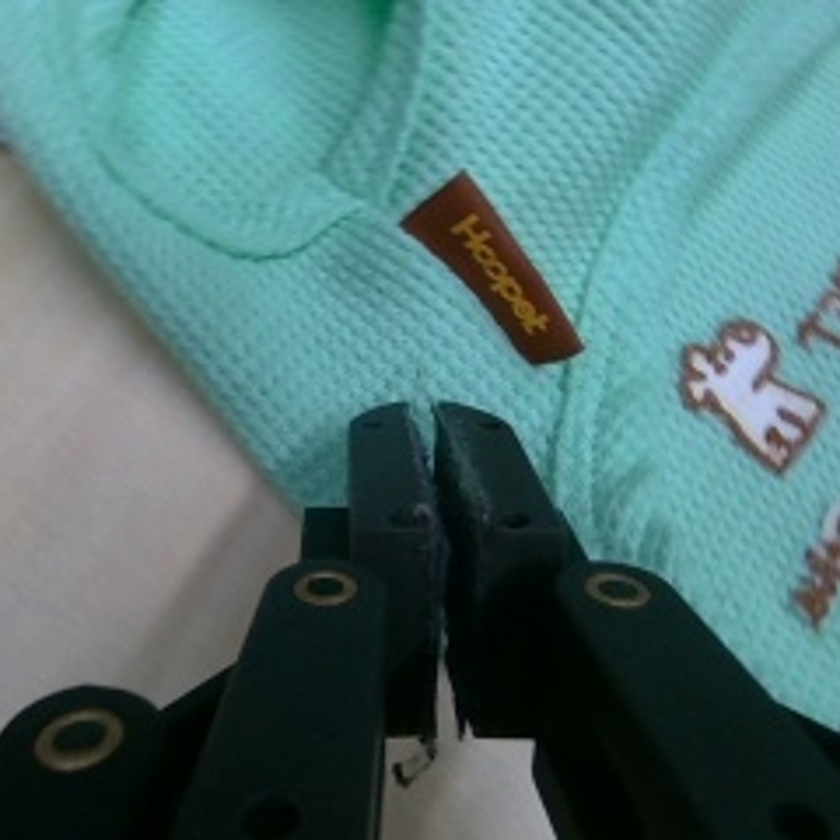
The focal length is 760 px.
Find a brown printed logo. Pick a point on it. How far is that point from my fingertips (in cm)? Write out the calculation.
Where the fingertips would meet: at (425, 463), depth ≈ 11.2 cm
Brown printed logo: at (771, 414), depth ≈ 10.3 cm
Ahead = object depth - fingertip depth = 10.3 - 11.2 = -0.9 cm
Right of the fingertips ≈ 4.6 cm
Down from the fingertips ≈ -0.7 cm
Straight-line distance = √(ahead² + right² + down²) = √((-0.9)² + 4.6² + (-0.7)²) = 4.7 cm
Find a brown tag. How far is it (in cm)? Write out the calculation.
Location: (453, 222)
Opposite edges: (432, 199), (576, 352)
Apparent size = √((576 - 432)² + (352 - 199)²) = 210 px
True size ≈ 2.8 cm
Distance = focal length × true size / apparent size = 760 × 2.8 / 210 = 10.1 cm
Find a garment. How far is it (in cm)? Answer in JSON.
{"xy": [785, 176], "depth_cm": 12.4}
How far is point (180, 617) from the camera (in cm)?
10.6
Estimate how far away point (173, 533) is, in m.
0.109
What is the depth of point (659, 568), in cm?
9.4
